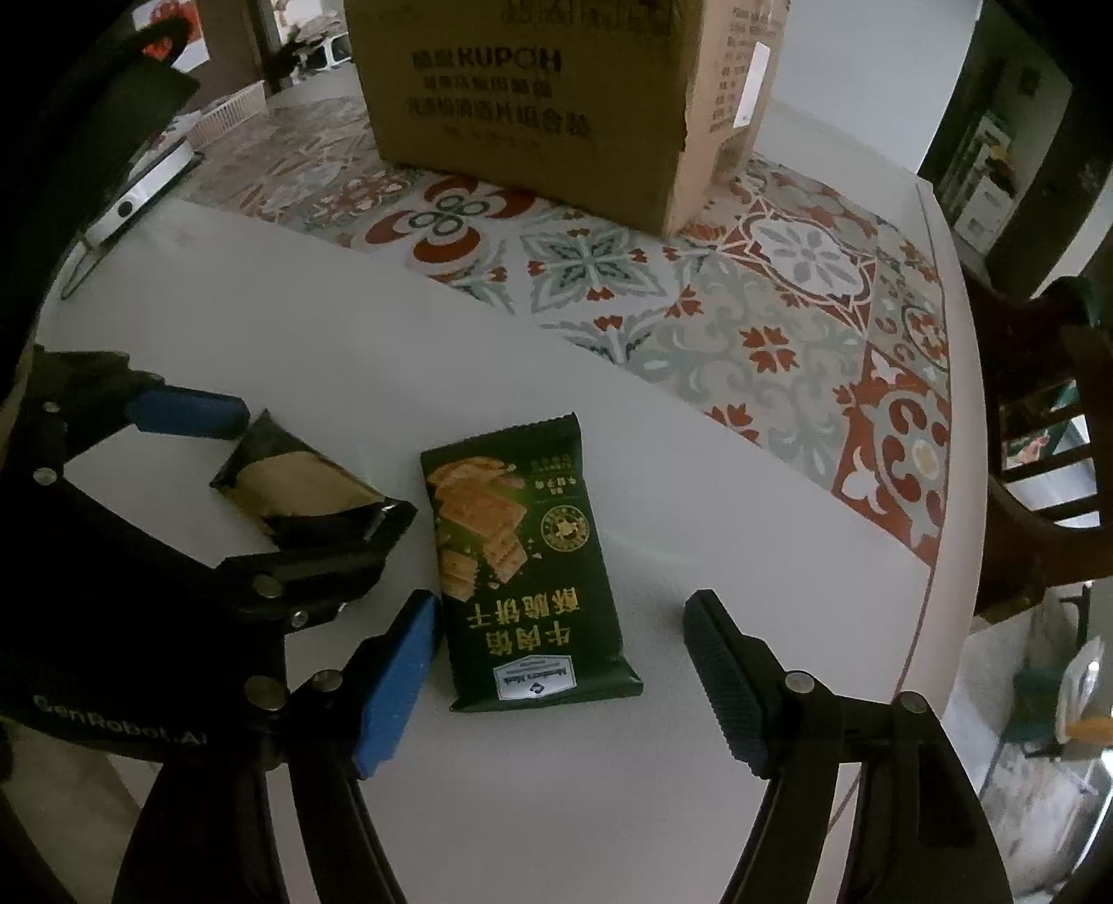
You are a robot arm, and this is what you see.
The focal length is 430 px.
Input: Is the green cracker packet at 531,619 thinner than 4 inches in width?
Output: yes
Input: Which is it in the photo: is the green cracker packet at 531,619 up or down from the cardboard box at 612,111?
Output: down
